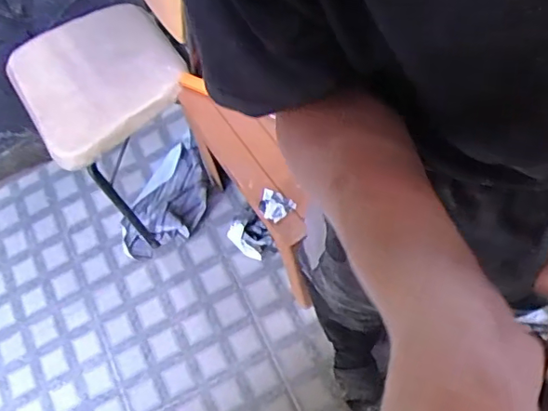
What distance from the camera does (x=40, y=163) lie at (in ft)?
5.510

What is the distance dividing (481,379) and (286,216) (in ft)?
2.993

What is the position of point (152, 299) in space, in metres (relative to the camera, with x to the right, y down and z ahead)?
(-0.335, 0.260, 1.517)

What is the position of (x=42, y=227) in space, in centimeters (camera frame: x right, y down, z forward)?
(-67.0, 6.3, 159.6)

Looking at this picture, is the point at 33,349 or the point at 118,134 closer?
the point at 118,134

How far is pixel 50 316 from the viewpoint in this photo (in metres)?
1.541

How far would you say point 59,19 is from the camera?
4.405 feet

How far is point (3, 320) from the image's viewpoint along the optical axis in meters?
1.513

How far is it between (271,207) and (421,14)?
32.43 inches

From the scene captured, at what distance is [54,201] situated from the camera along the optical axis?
1.646 m

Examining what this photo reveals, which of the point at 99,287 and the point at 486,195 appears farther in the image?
the point at 99,287

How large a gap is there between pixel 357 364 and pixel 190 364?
431 mm

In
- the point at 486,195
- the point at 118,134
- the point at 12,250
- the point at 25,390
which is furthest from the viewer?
the point at 12,250

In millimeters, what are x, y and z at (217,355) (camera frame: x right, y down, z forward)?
(-149, 395, 1449)

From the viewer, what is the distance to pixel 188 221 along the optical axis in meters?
1.581

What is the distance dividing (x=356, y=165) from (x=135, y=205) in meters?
1.367

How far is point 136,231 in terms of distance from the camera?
1559 millimetres

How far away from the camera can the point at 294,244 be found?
109.2 centimetres

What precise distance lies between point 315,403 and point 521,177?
113.6cm

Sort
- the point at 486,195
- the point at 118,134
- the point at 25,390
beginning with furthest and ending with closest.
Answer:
the point at 25,390 > the point at 118,134 > the point at 486,195

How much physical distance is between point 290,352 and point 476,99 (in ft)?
3.990

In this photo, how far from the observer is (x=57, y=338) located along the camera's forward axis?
4.944 feet

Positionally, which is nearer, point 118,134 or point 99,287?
point 118,134
